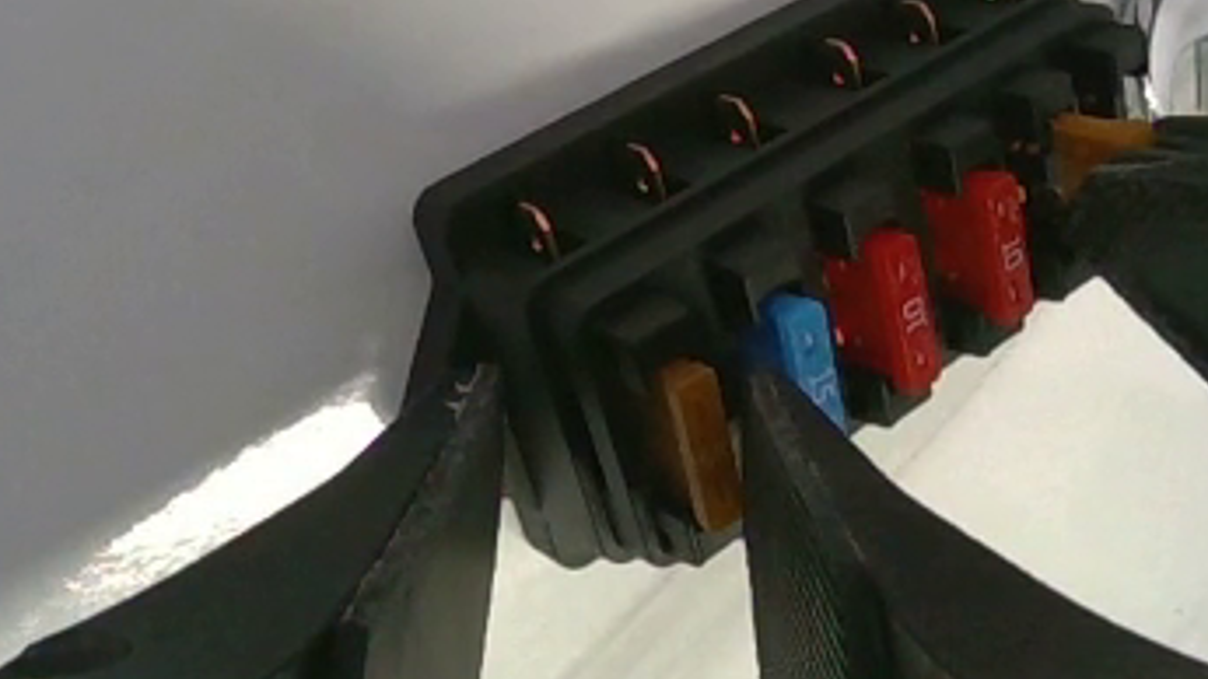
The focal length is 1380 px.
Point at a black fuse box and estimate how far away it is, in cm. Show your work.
Location: (817, 197)
Edge pixels: (714, 46), (899, 415)
Size in the image = √((899 - 714)² + (415 - 46)²) = 413 px
Physical size ≈ 5.0 cm
Distance from the camera = focal length · physical size / size in the image = 1380 · 5.0 / 413 = 16.7 cm
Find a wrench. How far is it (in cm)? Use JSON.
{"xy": [1192, 1], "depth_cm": 23.2}
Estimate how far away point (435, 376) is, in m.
0.156
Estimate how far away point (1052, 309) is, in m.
0.236
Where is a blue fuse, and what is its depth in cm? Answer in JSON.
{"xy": [796, 344], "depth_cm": 14.9}
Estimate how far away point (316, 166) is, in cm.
15.2
